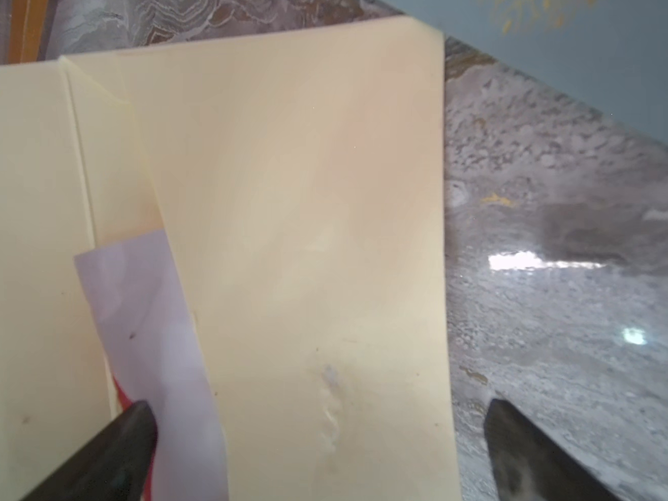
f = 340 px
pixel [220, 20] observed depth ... 13.5 cm
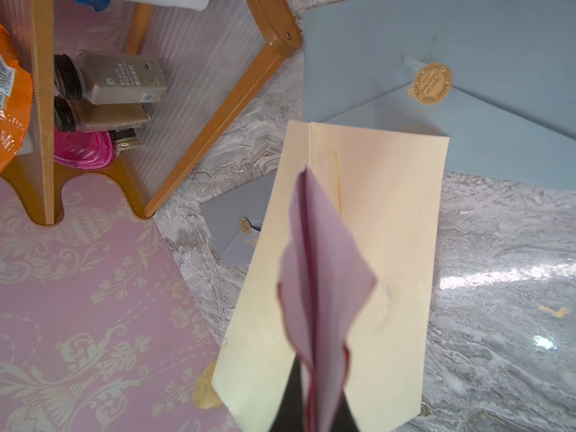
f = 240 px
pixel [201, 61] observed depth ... 30.3 cm
